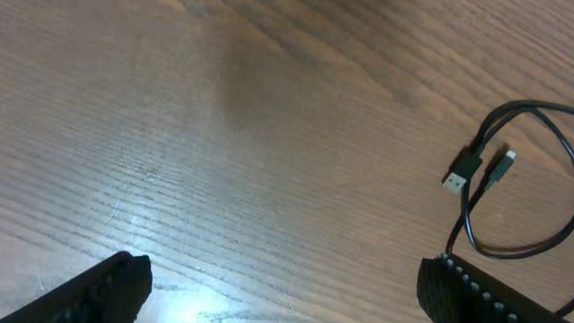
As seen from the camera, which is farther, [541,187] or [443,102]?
[541,187]

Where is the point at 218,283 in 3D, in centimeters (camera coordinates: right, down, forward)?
(-5.0, 8.9, 25.6)

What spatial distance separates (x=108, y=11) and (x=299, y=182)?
6.71 inches

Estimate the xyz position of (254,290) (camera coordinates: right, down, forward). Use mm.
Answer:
(-24, 95, 262)

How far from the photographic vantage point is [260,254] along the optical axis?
10.20 inches

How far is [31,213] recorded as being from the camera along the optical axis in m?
0.23

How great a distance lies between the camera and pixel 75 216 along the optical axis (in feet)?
0.76

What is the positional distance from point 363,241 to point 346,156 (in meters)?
0.07

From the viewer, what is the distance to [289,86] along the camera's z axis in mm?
246

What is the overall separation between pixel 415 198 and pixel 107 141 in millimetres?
228

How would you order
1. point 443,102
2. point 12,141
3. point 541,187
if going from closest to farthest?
point 12,141 → point 443,102 → point 541,187

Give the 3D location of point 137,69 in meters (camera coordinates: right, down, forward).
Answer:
(-0.098, -0.060, 0.226)

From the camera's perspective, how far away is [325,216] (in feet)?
0.87

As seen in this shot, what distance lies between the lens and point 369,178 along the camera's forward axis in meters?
0.27

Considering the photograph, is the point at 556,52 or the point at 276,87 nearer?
the point at 276,87

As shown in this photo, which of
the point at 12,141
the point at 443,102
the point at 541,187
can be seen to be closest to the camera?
the point at 12,141

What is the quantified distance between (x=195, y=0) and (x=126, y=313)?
0.654 feet

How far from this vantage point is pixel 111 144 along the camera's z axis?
0.23m

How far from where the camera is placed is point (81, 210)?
232 mm

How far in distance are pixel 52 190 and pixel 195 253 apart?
0.10m

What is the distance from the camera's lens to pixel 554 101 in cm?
28.8

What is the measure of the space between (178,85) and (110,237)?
4.44 inches

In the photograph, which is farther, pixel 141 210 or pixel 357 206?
pixel 357 206
